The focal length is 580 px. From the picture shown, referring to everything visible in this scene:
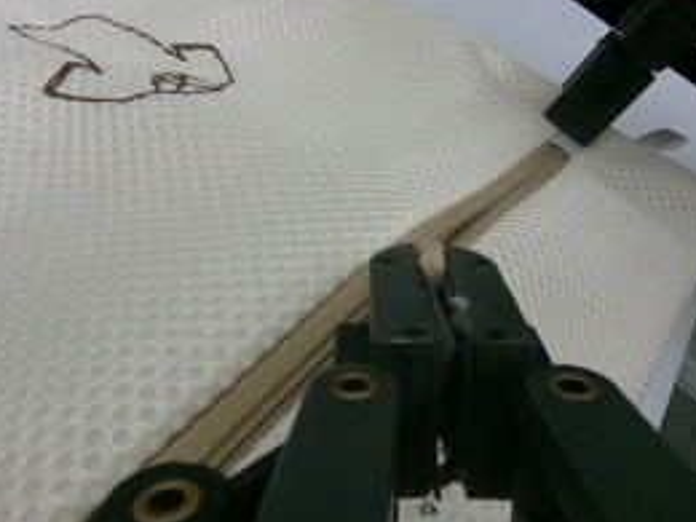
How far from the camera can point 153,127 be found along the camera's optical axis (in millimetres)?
201

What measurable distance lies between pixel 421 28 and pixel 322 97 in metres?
0.088

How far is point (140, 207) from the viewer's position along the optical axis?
0.181 meters

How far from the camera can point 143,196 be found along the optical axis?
18.3cm

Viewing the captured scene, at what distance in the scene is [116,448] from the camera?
0.119 meters

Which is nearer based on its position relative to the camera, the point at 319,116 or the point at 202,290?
the point at 202,290

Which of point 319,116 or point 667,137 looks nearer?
point 319,116

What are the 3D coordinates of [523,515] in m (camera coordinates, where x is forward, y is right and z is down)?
(0.072, 0.022, 0.032)

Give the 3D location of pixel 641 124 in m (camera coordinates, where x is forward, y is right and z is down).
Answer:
(0.318, 0.166, -0.077)

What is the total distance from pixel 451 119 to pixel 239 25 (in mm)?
99

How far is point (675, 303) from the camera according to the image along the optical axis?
0.738 feet

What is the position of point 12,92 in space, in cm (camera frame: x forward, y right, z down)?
(19.3, -10.9, -5.5)

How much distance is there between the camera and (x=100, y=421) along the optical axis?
130 mm

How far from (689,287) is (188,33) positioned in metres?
0.231

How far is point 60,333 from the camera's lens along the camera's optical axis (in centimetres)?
15.1

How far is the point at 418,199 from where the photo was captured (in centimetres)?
20.7

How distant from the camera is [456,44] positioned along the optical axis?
29.5 cm

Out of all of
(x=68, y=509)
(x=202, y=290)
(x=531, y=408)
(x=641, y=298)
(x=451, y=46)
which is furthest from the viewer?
(x=451, y=46)

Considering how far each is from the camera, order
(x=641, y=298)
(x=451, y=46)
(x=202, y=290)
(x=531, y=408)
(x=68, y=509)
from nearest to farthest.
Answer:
(x=531, y=408) < (x=68, y=509) < (x=202, y=290) < (x=641, y=298) < (x=451, y=46)

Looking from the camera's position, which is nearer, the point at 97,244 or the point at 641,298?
the point at 97,244

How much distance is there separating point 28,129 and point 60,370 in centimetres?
8.6

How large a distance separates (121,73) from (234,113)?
1.64 inches
